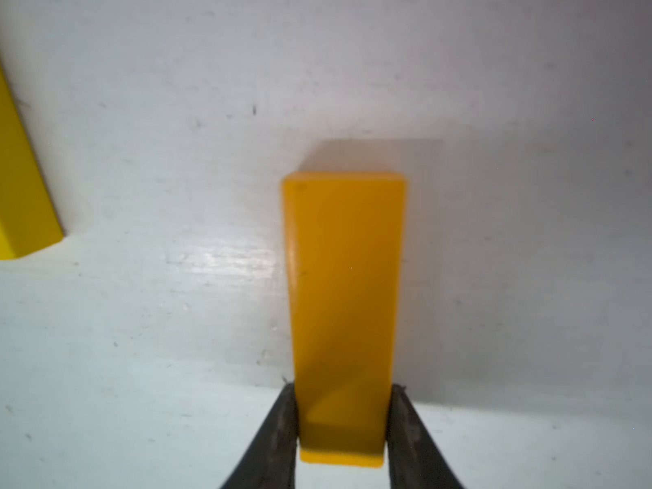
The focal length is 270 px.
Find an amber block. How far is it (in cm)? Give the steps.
Location: (344, 274)
Opposite edges: (290, 319), (395, 320)
Span in pixels = √((395 − 290)² + (320 − 319)²) = 105 px
Actual span ≈ 2.9 cm
Distance from the camera = focal length × actual span ÷ span in pixels = 270 × 2.9 ÷ 105 = 7.5 cm
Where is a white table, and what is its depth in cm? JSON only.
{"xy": [537, 212], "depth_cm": 7.4}
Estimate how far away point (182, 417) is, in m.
0.111
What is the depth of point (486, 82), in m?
0.065
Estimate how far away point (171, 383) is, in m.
0.105
